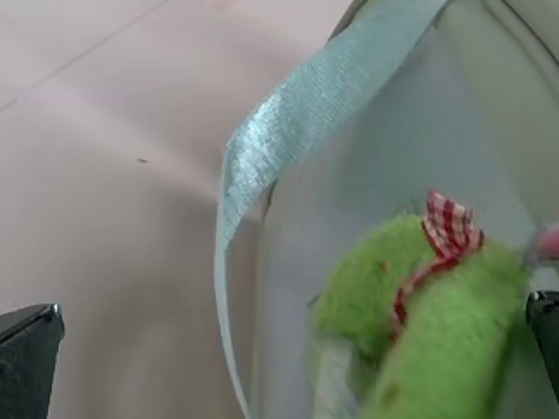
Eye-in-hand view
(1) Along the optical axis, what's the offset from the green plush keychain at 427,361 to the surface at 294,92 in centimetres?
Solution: approximately 7.3 centimetres
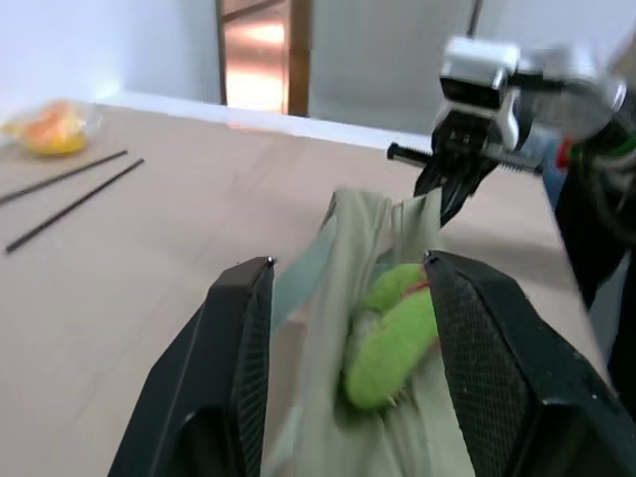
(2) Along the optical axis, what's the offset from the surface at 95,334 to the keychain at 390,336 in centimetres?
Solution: approximately -12.4 centimetres
